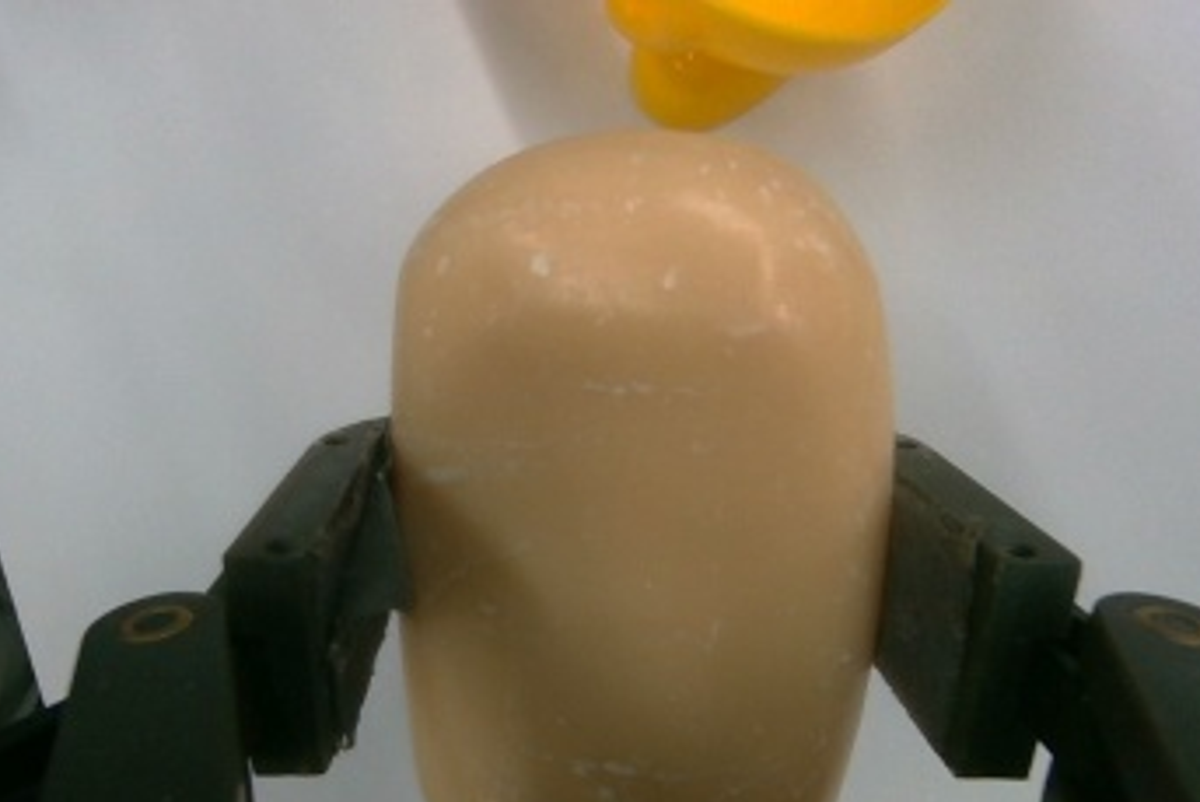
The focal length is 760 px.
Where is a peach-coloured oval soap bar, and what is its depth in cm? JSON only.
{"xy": [645, 429], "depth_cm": 7.4}
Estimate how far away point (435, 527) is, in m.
0.082
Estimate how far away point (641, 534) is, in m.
0.076
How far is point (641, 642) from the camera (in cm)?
7.7
